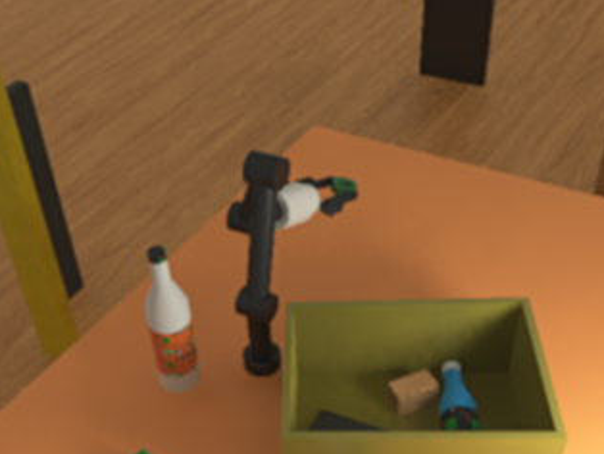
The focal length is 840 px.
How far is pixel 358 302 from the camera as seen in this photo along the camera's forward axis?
1.437m

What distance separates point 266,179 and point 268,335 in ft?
1.006

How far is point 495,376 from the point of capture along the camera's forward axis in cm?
151.7

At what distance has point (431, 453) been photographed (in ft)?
3.993

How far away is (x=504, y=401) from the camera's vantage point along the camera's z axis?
1.469 meters

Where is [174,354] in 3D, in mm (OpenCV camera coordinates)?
(-223, 223, 1452)

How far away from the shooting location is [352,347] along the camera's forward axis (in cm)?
149.1

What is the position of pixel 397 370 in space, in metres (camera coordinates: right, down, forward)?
(0.172, 0.258, 1.524)

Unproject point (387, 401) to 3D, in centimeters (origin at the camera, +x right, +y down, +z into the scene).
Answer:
(15.0, 30.4, 147.1)

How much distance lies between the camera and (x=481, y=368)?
151.8 cm

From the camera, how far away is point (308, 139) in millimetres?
2202

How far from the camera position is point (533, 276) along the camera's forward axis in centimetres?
173.7

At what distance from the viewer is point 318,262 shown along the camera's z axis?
179.9 cm
